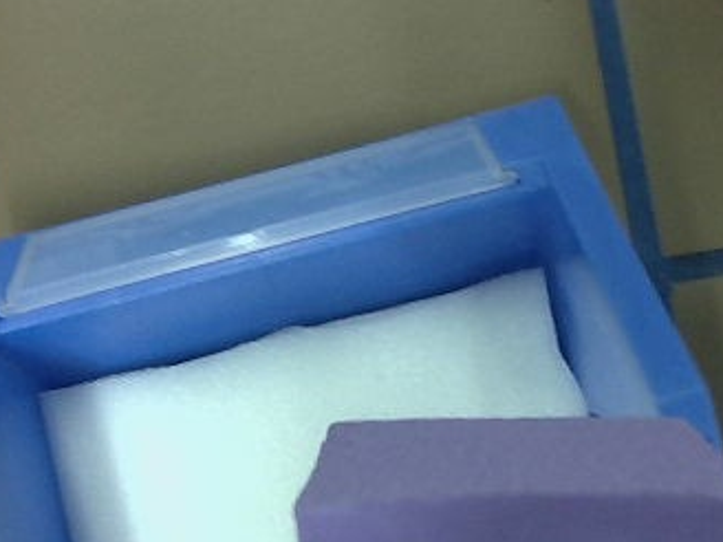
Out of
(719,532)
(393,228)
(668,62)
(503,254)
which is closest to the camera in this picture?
(719,532)

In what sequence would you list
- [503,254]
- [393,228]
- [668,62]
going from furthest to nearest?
[668,62] → [503,254] → [393,228]

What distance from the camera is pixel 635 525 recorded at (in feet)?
0.376

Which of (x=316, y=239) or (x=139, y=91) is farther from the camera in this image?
(x=139, y=91)

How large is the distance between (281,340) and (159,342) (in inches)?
1.52

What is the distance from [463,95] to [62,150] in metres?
0.149

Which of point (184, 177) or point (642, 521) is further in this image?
point (184, 177)

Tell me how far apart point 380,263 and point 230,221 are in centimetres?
4.7

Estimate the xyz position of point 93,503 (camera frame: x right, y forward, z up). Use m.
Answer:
(-0.086, 0.338, -0.075)

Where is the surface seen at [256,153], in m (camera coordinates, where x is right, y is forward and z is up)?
(-0.038, 0.378, 0.043)

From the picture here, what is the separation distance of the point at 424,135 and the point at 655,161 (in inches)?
3.88

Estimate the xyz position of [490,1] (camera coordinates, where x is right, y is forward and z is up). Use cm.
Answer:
(4.8, 37.3, 10.0)

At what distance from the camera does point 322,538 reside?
11.9 cm

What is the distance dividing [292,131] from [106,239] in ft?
0.289

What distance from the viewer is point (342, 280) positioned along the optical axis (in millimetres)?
322

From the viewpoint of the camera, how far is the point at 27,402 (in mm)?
334

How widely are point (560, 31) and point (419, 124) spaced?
0.062 meters

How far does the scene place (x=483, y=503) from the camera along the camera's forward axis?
116 mm

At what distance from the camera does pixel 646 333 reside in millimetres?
242

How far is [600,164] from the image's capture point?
1.198 feet

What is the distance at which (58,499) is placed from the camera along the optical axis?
0.339m

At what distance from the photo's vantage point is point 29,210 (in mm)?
385

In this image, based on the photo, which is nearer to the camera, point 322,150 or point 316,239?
point 316,239
